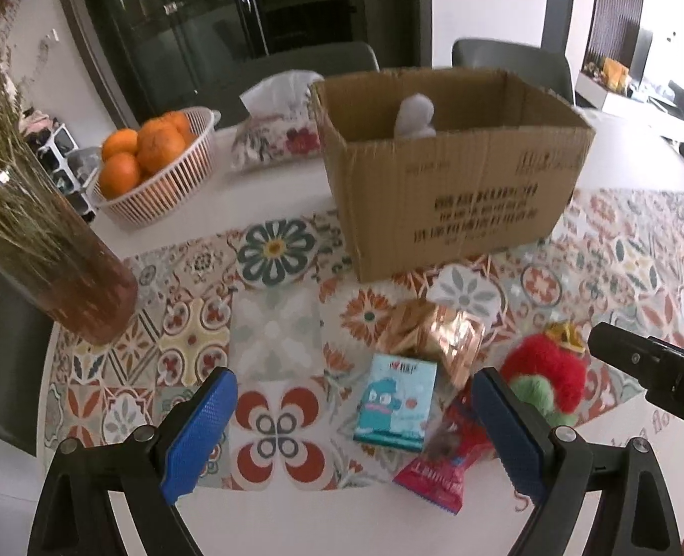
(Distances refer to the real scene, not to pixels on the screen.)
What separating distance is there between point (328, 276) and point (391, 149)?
16.4 cm

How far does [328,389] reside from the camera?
0.827 ft

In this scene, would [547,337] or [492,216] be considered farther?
[492,216]

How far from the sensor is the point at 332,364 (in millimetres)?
264

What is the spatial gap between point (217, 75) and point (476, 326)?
24.48 inches

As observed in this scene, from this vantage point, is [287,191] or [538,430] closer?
[538,430]

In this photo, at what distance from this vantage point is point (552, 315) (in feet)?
0.837

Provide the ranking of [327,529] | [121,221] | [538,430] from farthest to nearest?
[121,221] > [327,529] > [538,430]

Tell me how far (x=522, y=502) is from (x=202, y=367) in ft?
1.054

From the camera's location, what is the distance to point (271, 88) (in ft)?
1.229

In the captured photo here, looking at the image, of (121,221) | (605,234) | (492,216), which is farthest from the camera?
(121,221)

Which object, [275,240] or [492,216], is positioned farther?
[275,240]

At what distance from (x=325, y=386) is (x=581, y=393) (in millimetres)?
216

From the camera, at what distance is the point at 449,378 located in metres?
0.225

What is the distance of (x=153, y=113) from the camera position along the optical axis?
1.233m

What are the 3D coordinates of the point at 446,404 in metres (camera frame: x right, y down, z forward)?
(0.087, 0.105, 0.231)

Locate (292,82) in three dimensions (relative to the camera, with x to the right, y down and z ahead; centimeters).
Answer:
(-7.3, -28.0, 37.3)

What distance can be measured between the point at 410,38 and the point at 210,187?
1327mm

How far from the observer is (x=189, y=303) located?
0.321m

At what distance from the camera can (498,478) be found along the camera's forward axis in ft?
0.615

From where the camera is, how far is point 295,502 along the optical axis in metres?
0.201

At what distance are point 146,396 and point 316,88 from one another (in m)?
0.359

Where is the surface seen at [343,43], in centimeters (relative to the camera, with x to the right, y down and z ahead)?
(-0.2, -45.6, 47.0)
